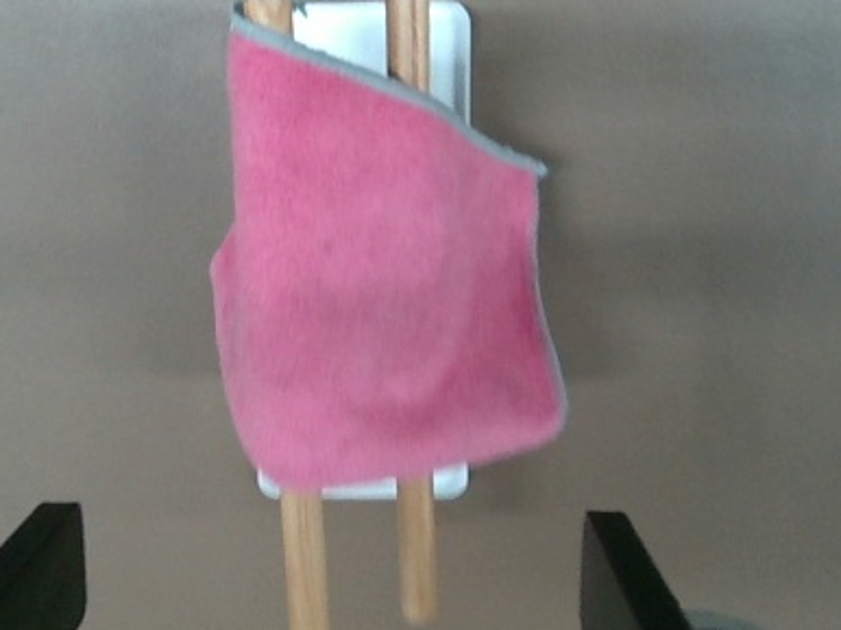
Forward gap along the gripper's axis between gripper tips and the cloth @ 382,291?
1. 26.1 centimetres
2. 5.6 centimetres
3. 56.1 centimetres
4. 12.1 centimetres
4

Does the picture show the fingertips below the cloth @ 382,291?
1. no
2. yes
2

